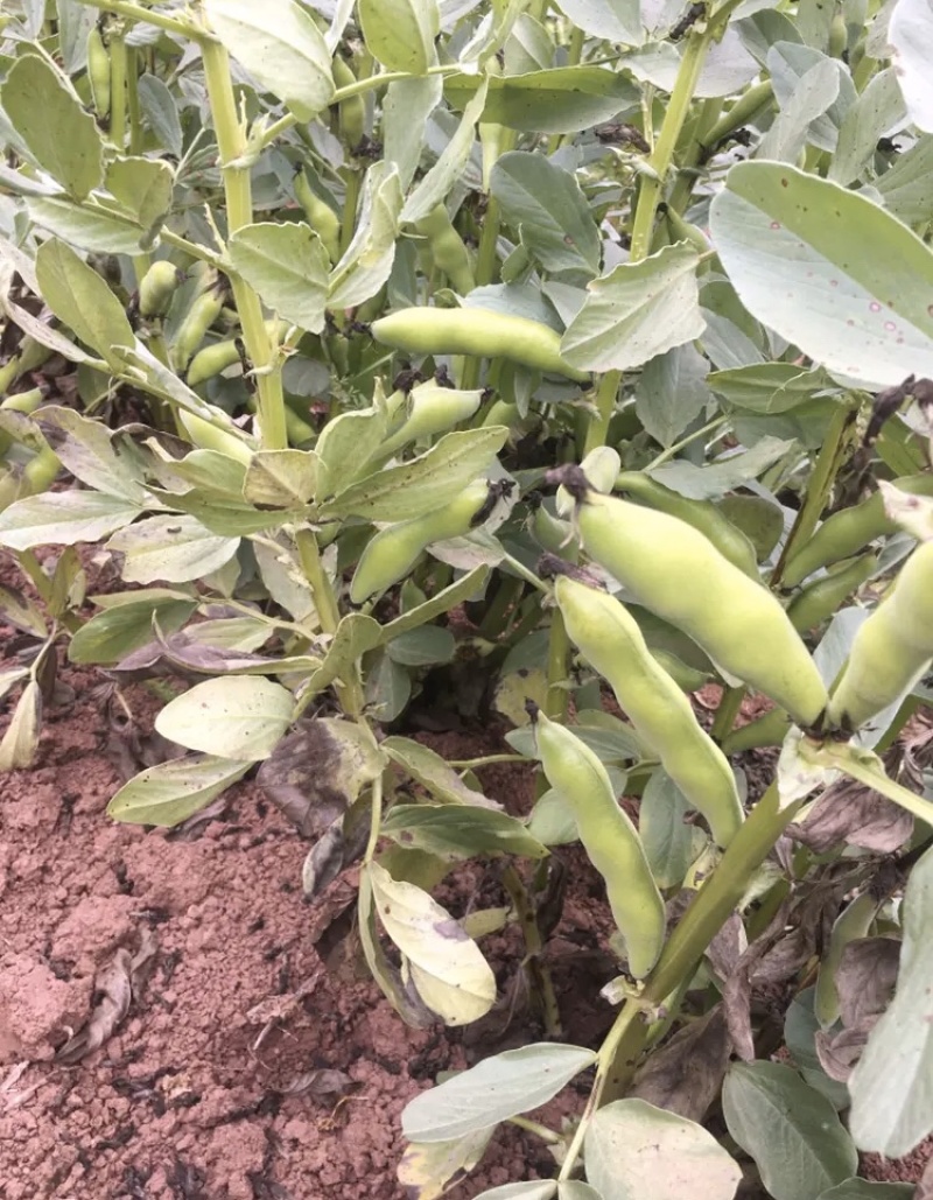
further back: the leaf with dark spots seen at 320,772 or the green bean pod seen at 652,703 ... the leaf with dark spots
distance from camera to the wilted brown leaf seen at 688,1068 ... 23in
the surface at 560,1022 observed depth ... 29in
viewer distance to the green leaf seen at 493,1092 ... 21in
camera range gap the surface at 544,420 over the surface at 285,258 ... 10in
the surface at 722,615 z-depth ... 18in
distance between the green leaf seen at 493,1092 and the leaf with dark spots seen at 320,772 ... 5in
